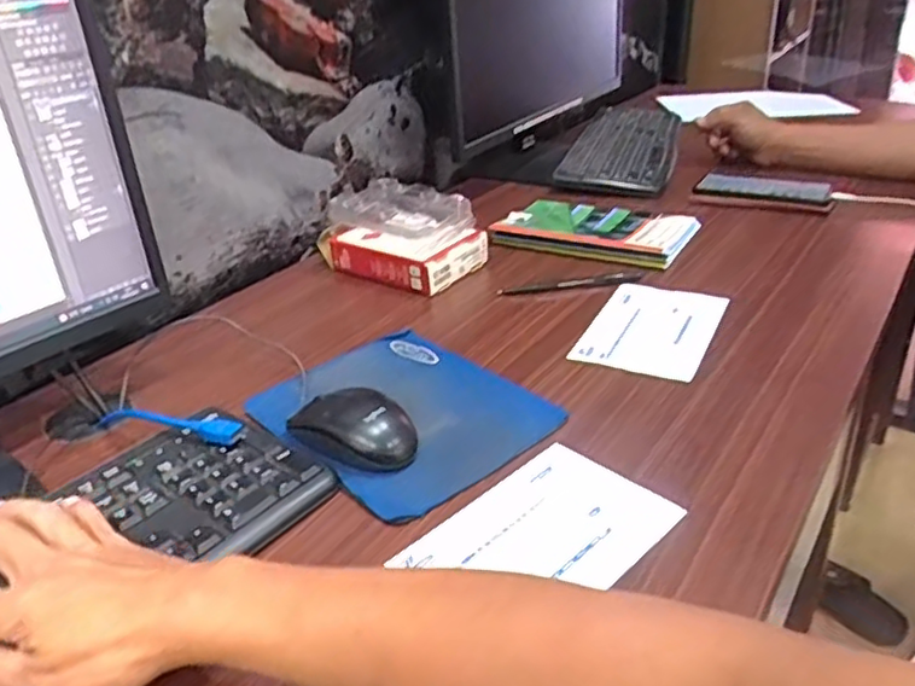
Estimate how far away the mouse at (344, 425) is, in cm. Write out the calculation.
Edges: (299, 410), (414, 460)
True size ~ 9.2 cm
Size in pixels = sqrt((414 - 299)**2 + (460 - 410)**2) = 125 px
Focal length ~ 760 px
Depth = focal length * true size / size in pixels = 760 * 9.2 / 125 = 55.9 cm
